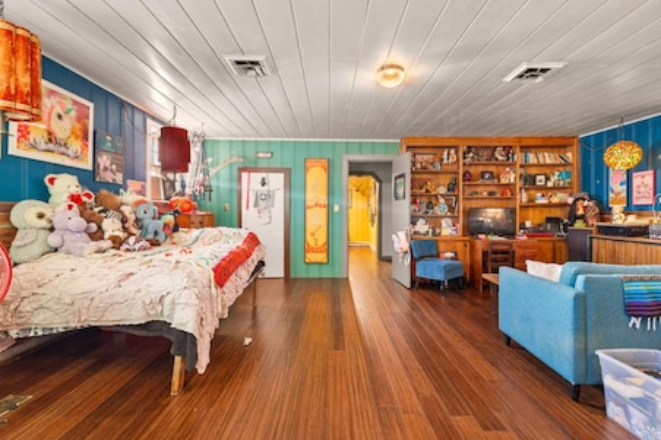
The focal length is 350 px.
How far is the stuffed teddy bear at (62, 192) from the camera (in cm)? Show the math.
Edges: (48, 202), (80, 184)
Real size: about 29.1 cm
Size in pixels = sqrt((80 - 48)^2 + (202 - 184)^2) = 37 px
Depth = focal length * real size / size in pixels = 350 * 29.1 / 37 = 275.3 cm
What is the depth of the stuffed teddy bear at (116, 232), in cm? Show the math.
Edges: (114, 216), (114, 248)
Real size: about 25.2 cm
Size in pixels = 248 - 216 = 32 px
Depth = focal length * real size / size in pixels = 350 * 25.2 / 32 = 275.6 cm
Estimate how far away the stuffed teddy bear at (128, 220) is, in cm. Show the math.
Edges: (124, 204), (134, 235)
Real size: about 29.3 cm
Size in pixels = sqrt((134 - 124)^2 + (235 - 204)^2) = 33 px
Depth = focal length * real size / size in pixels = 350 * 29.3 / 33 = 310.8 cm
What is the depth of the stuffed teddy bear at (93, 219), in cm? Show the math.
Edges: (85, 204), (101, 240)
Real size: about 30.2 cm
Size in pixels = sqrt((101 - 85)^2 + (240 - 204)^2) = 39 px
Depth = focal length * real size / size in pixels = 350 * 30.2 / 39 = 271.0 cm
